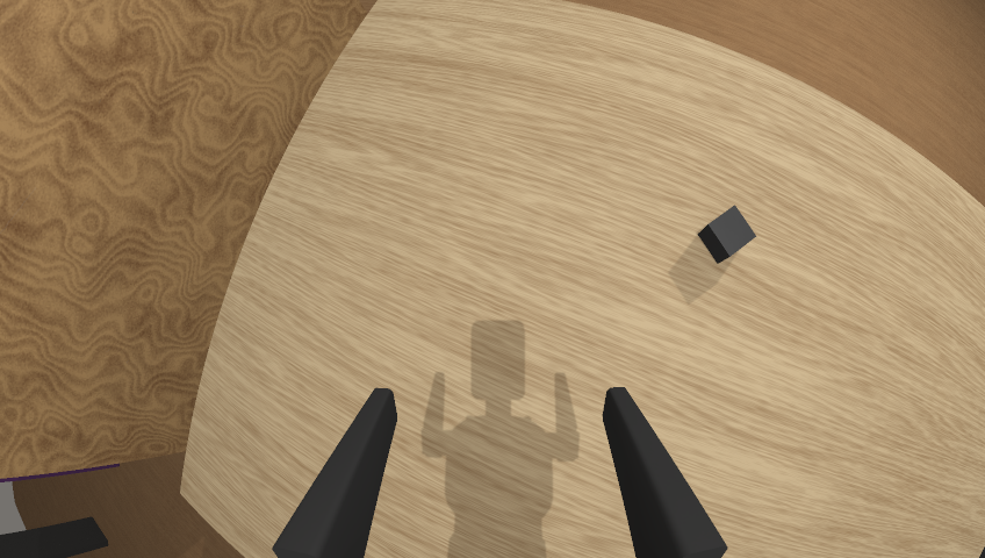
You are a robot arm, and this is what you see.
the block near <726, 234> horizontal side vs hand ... Right.
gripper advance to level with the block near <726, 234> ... 0.145 metres.
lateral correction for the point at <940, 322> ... Right.
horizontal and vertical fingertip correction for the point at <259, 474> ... 0.239 metres to the left, 0.218 metres down.
